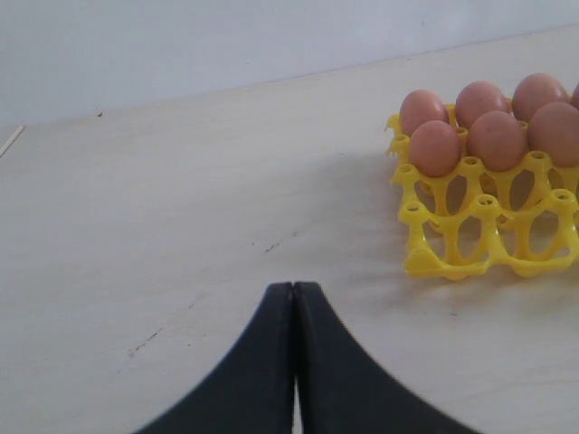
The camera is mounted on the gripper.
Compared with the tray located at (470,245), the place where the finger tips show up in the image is lower.
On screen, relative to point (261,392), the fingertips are higher.
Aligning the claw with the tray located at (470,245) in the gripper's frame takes 13.5 centimetres to the right and 7.9 centimetres down.
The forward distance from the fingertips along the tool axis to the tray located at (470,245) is 19.9 centimetres.
